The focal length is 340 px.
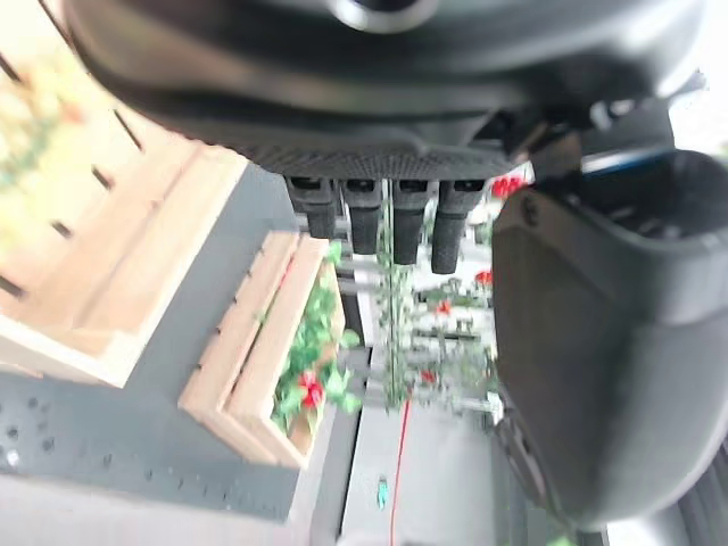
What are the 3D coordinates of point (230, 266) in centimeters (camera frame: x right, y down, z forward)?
(-27.3, -3.2, 61.8)

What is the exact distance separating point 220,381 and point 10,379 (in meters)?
0.26

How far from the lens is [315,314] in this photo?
808 mm

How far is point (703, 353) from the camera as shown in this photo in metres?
0.06

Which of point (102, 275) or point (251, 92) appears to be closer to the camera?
point (251, 92)

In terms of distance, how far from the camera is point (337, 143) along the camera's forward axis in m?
0.06

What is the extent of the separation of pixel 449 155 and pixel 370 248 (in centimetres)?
9.6

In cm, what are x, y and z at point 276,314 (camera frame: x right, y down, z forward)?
(-19.0, 5.4, 61.9)

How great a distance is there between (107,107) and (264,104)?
413 millimetres

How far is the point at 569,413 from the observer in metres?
0.08

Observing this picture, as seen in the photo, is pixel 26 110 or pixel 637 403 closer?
pixel 637 403

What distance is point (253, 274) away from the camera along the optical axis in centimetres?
68.3

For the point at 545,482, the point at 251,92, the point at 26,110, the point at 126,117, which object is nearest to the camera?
the point at 251,92

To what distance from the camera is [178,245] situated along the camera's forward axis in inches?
12.74

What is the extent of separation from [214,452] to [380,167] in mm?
690

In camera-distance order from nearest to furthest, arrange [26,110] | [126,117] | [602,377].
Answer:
[602,377]
[26,110]
[126,117]

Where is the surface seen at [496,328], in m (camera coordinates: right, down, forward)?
(0.033, 0.013, 0.100)

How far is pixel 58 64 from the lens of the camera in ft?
0.91

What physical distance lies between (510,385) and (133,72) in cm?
10.8

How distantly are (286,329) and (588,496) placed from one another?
556 mm

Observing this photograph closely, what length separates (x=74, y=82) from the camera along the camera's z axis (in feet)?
0.94

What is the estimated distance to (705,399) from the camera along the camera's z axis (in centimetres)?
6.7

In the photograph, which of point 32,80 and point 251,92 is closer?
point 251,92
